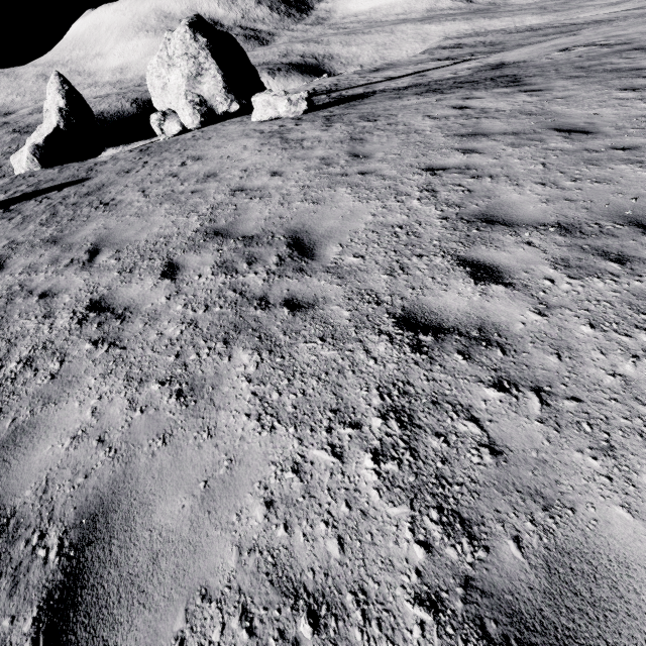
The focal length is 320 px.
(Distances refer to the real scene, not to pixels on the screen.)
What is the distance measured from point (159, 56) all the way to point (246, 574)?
27.8 metres

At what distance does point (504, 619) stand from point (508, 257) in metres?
3.12

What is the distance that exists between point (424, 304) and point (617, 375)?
152cm

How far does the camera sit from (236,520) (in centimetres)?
204

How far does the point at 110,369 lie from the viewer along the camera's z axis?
3299 mm

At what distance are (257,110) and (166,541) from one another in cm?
1763

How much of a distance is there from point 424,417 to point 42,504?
2.84 m

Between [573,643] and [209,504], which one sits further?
[209,504]

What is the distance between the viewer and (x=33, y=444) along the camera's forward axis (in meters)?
2.76

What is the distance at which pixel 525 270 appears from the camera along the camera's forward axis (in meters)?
3.31

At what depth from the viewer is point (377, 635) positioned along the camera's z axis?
1548mm

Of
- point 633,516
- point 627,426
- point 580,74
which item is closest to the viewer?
point 633,516

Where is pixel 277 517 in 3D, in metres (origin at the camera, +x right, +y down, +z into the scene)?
(-0.29, 1.21, 2.01)

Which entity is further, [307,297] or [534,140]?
[534,140]

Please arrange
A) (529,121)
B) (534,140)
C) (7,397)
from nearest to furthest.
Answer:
(7,397) → (534,140) → (529,121)

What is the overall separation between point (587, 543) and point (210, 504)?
2159mm

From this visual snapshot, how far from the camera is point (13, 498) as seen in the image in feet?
7.95

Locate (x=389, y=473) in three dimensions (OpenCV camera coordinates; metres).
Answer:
(0.43, 0.97, 2.08)

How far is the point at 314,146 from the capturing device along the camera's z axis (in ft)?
29.3

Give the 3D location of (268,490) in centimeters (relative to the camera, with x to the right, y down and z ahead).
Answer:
(-36, 111, 214)

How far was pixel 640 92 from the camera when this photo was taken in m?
7.05

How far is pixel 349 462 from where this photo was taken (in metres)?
2.18
